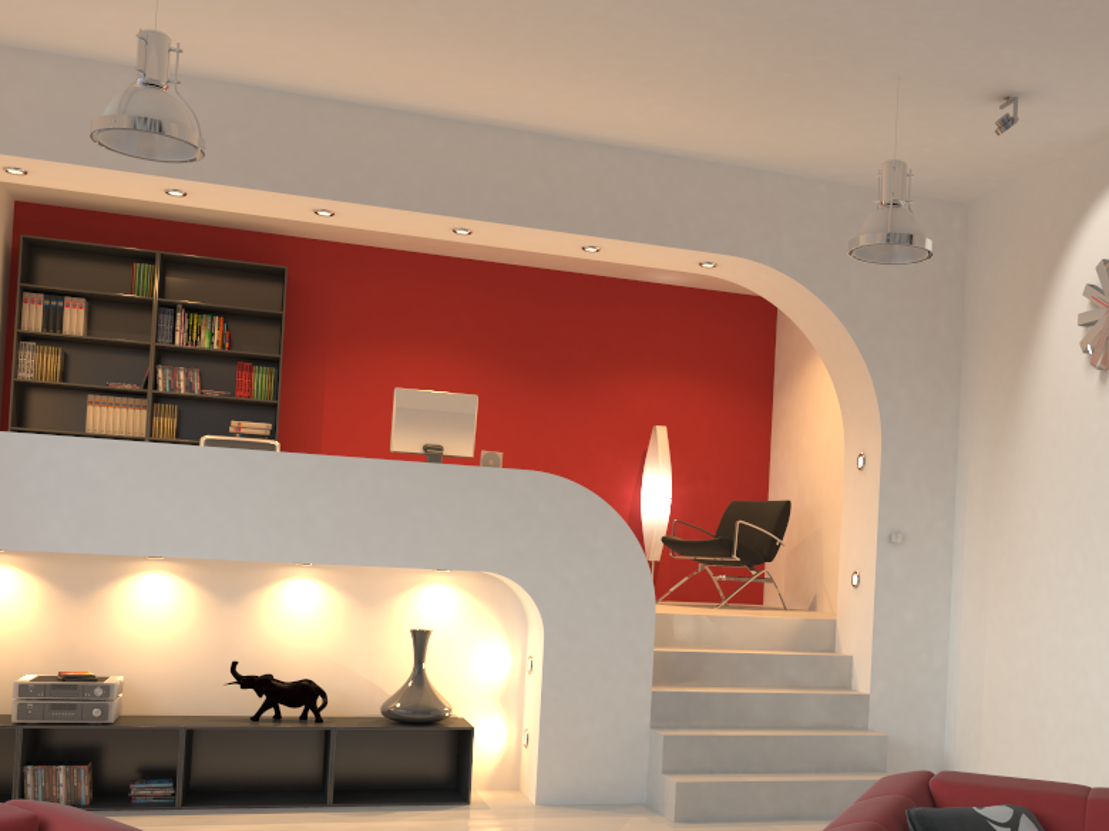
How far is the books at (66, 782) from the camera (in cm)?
597.7
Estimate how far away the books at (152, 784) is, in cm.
614.6
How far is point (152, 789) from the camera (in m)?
6.143
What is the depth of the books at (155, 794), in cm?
614.7
